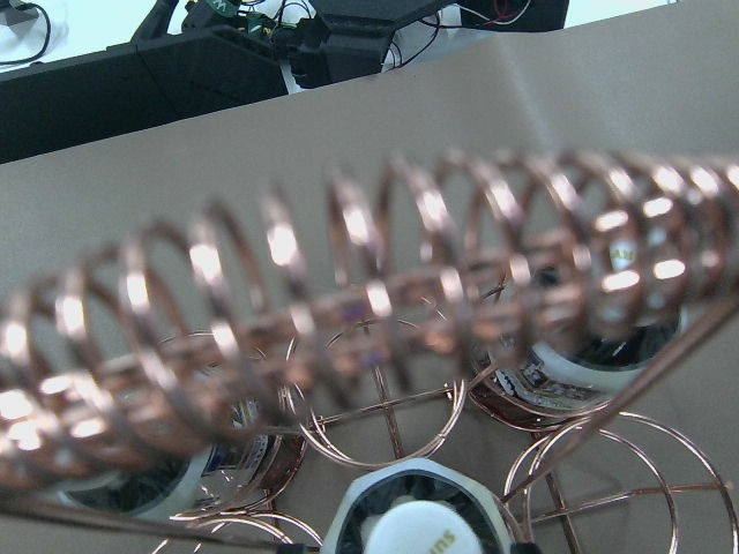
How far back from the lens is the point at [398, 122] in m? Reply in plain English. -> Close to 0.444 meters.
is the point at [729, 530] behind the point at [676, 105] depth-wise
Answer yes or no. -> No
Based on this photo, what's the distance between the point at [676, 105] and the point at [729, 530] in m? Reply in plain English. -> Straight line: 0.311 meters.
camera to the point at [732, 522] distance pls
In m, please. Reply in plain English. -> It's 0.307 meters away.
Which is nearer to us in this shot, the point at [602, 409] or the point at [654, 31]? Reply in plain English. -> The point at [602, 409] is the nearer one.
